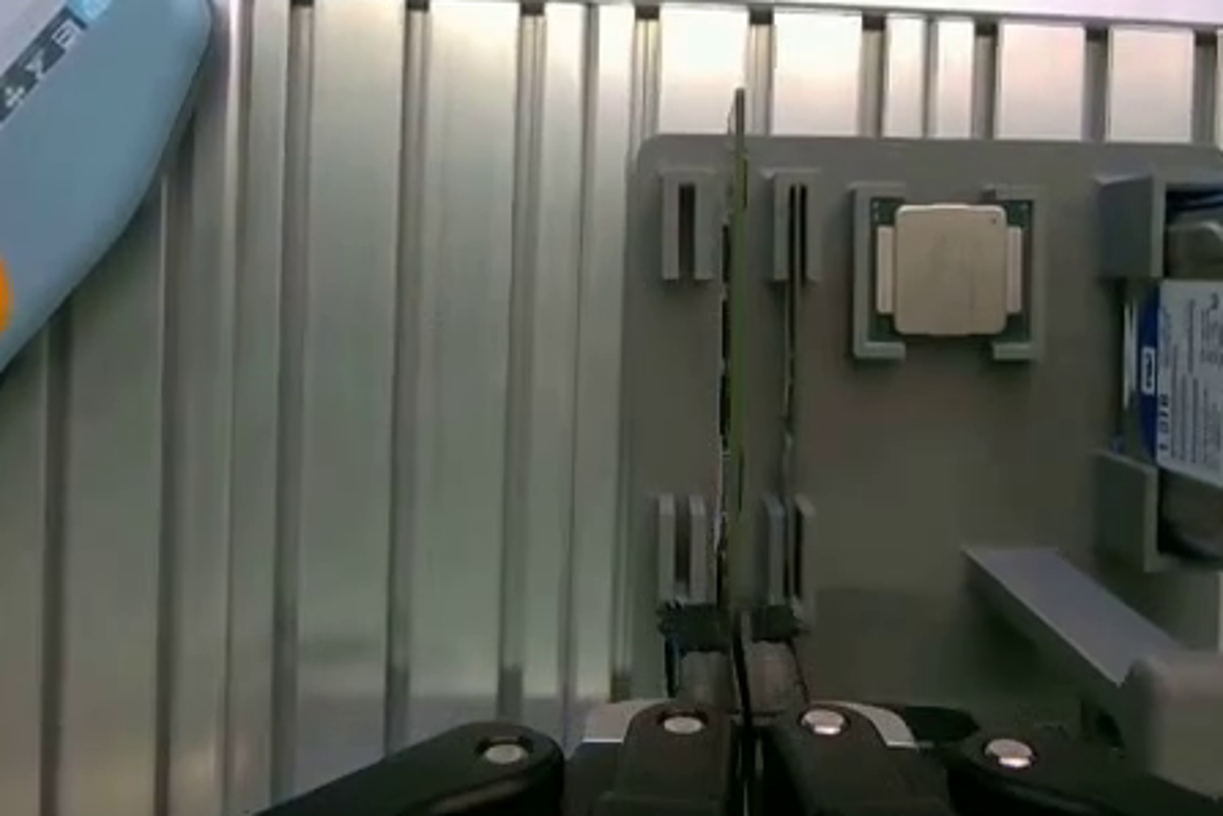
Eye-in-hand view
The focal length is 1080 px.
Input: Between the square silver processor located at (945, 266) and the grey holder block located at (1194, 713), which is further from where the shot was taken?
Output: That would be the square silver processor.
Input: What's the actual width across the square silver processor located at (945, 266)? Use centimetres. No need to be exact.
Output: Best guess: 4cm.
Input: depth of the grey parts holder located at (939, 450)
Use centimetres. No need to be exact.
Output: Close to 37cm.
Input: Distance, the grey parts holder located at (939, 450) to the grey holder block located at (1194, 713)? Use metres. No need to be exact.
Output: Roughly 0.14m.
